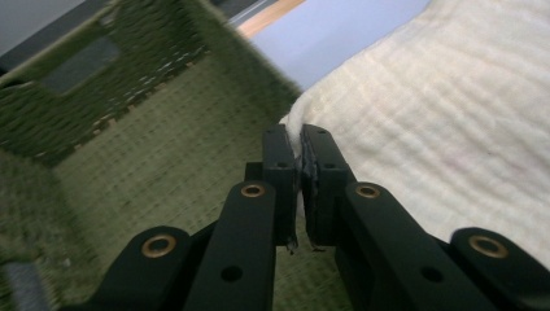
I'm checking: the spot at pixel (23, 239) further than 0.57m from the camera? No.
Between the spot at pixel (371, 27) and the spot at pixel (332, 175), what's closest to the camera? The spot at pixel (332, 175).
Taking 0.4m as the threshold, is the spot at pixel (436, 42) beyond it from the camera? No.
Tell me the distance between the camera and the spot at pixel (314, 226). 0.085m.
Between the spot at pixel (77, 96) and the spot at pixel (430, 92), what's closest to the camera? The spot at pixel (430, 92).
